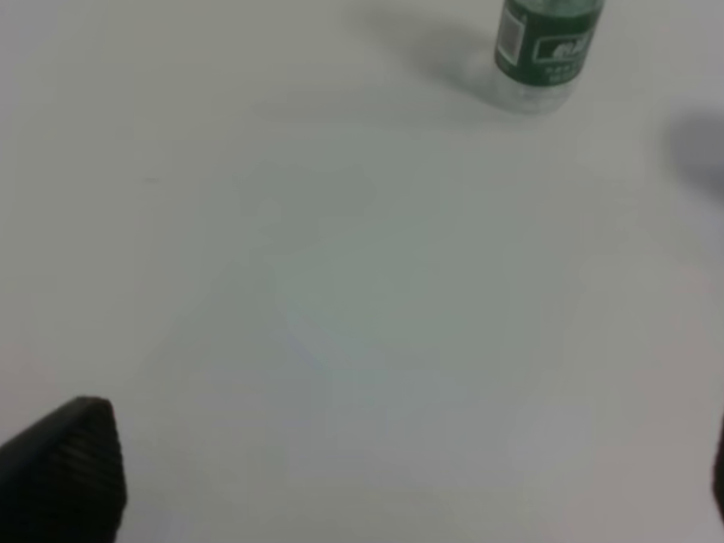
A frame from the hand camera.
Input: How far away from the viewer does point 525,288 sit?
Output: 14.3 in
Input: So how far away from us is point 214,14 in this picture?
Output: 20.4 in
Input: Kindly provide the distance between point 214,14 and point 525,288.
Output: 12.1 in
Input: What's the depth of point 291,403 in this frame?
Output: 12.7 in
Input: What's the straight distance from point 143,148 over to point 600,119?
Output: 10.8 in
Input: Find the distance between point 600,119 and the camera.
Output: 17.5 in
